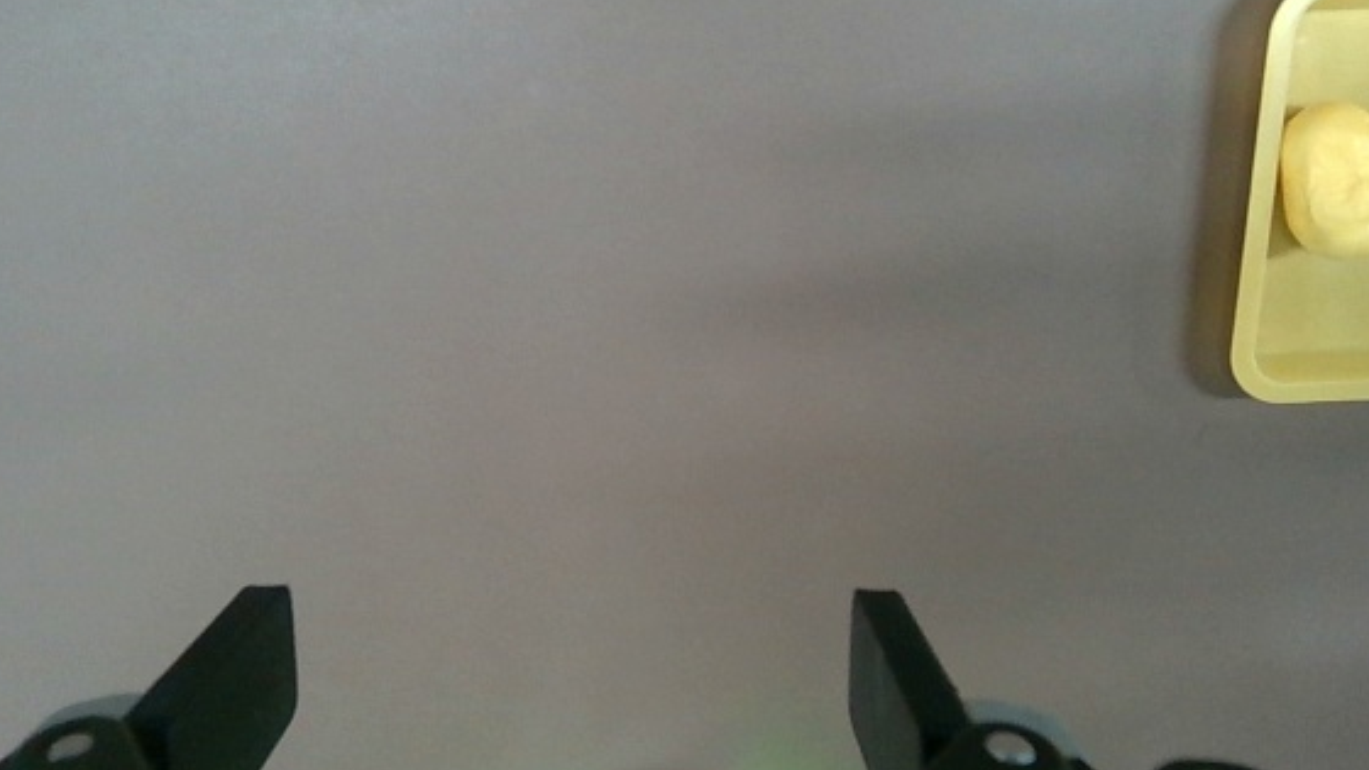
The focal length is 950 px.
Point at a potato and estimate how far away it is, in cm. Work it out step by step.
Position in the image: (1340, 155)
Edges: (1338, 103), (1338, 255)
Apparent size = 255 - 103 = 152 px
True size ≈ 8.8 cm
Distance = focal length * true size / apparent size = 950 * 8.8 / 152 = 55.0 cm
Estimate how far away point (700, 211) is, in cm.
58.4
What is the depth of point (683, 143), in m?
0.573
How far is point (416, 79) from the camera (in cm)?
56.6
